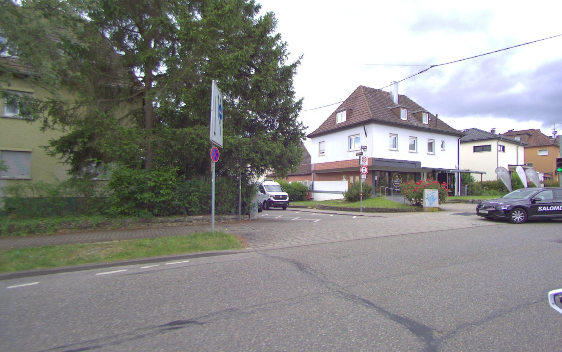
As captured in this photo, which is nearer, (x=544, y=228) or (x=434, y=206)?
(x=544, y=228)

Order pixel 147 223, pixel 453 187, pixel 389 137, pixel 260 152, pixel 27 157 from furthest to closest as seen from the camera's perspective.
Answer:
pixel 453 187, pixel 389 137, pixel 27 157, pixel 260 152, pixel 147 223

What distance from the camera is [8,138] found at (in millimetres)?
13953

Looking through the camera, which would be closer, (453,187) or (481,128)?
(453,187)

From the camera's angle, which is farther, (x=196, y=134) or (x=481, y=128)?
(x=481, y=128)

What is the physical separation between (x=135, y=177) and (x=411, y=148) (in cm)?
2536

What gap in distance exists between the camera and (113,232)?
26.9ft

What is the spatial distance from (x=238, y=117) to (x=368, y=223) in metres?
6.46

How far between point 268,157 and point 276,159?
0.86 metres

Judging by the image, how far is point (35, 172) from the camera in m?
14.4

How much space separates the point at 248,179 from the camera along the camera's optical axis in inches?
513

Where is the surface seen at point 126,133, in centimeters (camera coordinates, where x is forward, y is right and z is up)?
(870, -474, 130)

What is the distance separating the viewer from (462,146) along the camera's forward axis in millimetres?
37513

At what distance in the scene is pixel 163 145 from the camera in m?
10.0

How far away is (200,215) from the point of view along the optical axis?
34.3ft

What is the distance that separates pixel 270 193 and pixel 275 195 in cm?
47

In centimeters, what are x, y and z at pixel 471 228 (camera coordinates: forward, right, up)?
(998, 653, -168)

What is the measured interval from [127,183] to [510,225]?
13.8 m

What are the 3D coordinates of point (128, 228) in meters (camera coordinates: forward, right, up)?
(8.81, -4.73, -1.48)

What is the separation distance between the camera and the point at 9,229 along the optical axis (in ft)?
25.9

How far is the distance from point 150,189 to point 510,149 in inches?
1724

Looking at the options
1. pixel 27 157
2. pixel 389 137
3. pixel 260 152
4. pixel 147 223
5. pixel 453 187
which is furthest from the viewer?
pixel 453 187

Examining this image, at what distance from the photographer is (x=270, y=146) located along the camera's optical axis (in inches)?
429
